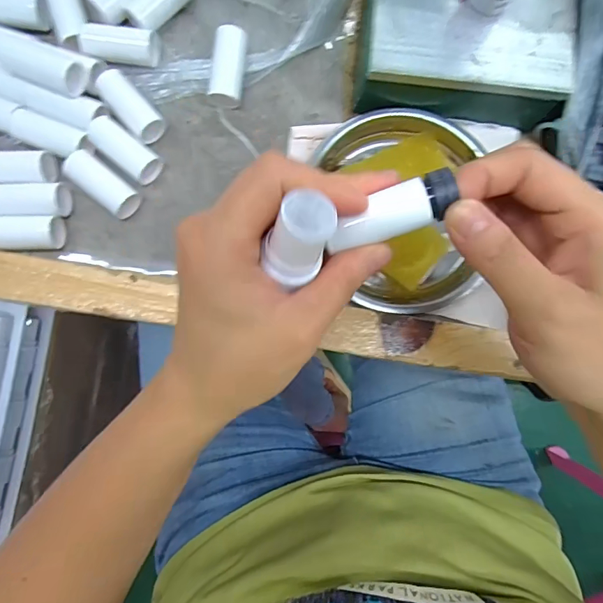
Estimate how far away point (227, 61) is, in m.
0.272
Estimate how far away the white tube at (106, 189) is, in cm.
27.4
